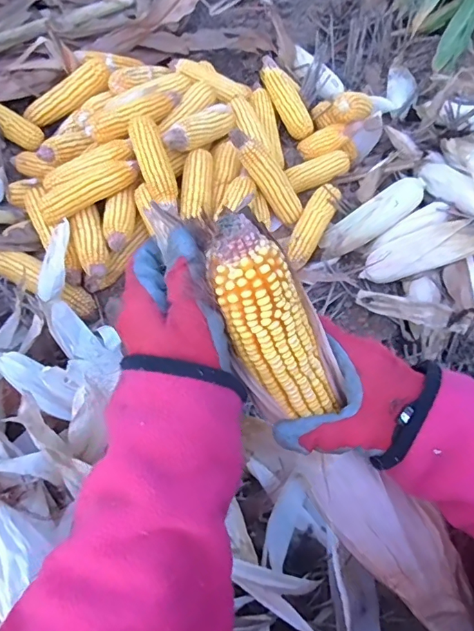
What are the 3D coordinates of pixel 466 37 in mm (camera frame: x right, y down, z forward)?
(592, -719, 1224)

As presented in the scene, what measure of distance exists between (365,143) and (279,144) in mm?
228

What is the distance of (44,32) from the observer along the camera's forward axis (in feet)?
3.256

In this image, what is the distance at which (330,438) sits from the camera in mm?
308

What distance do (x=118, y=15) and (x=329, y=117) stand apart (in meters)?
0.564

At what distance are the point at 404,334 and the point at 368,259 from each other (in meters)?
0.159

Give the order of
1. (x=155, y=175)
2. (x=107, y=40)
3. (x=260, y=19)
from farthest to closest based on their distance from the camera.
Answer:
(x=260, y=19) → (x=107, y=40) → (x=155, y=175)

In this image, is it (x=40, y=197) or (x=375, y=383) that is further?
(x=40, y=197)

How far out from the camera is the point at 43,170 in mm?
987

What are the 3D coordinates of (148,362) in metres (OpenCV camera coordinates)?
(-0.050, 0.026, 0.268)

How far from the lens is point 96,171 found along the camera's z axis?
844 mm

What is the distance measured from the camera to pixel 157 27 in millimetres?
1123

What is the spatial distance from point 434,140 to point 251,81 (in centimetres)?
48.9

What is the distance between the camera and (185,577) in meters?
0.248

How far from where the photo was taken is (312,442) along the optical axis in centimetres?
31.0

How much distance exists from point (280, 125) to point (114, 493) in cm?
98.1

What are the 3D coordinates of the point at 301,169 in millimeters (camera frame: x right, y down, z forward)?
(140, -316, 1023)

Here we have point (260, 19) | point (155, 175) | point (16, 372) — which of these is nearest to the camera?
point (16, 372)

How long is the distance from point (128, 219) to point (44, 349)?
0.968 ft

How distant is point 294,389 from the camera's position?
30.7cm

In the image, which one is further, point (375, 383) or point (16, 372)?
point (16, 372)

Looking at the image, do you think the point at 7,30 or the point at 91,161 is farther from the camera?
the point at 7,30

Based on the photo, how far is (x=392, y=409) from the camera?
12.06 inches
